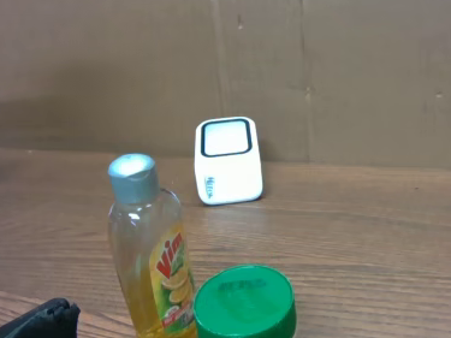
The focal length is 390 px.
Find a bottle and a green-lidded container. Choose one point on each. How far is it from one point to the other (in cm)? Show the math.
Bottle: at (147, 237), depth ≈ 27.1 cm
Green-lidded container: at (245, 298), depth ≈ 25.1 cm
Gap across the image ≈ 7.9 cm
Depth gap = 27.1 - 25.1 = 2.0 cm
Total distance = sqrt(gap across the image^2 + depth gap^2) = sqrt(7.9^2 + 2.0^2) = 8.1 cm
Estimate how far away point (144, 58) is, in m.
0.680
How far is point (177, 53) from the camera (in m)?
0.654
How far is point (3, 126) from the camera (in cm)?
87.9
